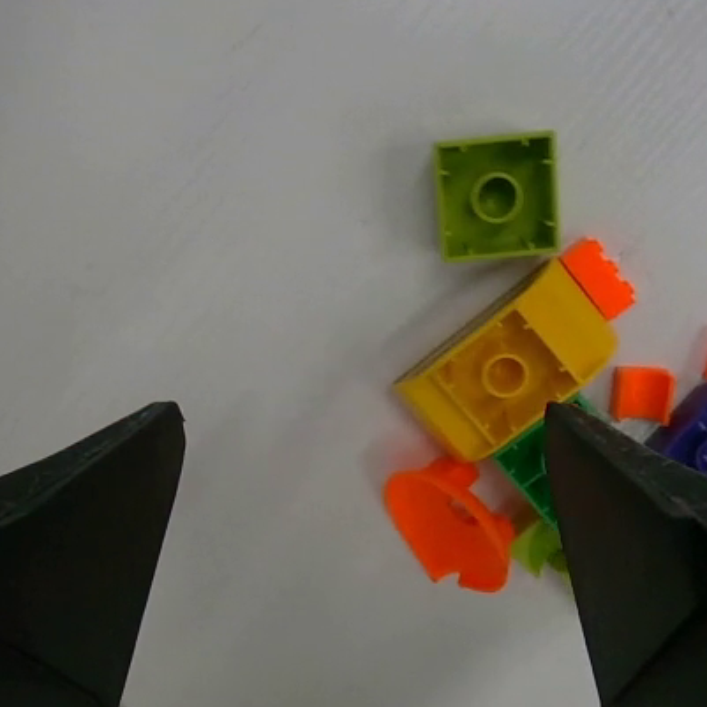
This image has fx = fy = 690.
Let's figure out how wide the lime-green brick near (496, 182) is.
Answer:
Approximately 0.032m.
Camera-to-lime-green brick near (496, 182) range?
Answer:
0.189m from the camera.
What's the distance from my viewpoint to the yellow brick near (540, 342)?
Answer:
It's roughly 0.200m from the lens.
